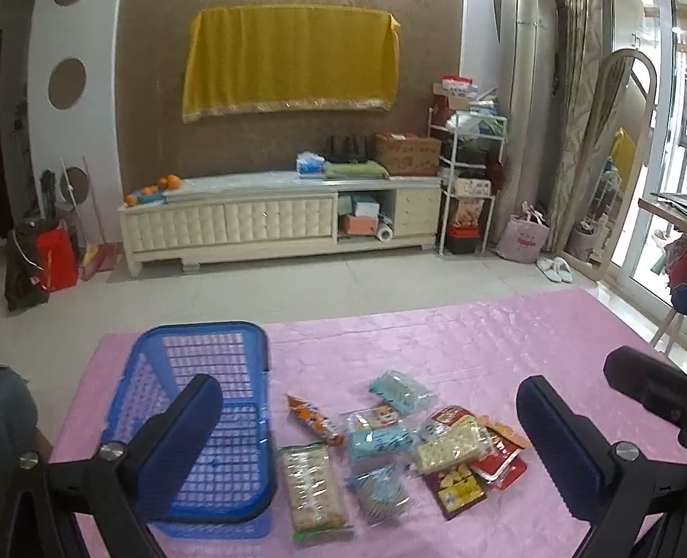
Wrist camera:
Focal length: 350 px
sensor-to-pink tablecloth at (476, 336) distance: 0.583 meters
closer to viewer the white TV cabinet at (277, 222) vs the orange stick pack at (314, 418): the orange stick pack
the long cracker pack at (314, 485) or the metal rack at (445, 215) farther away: the metal rack
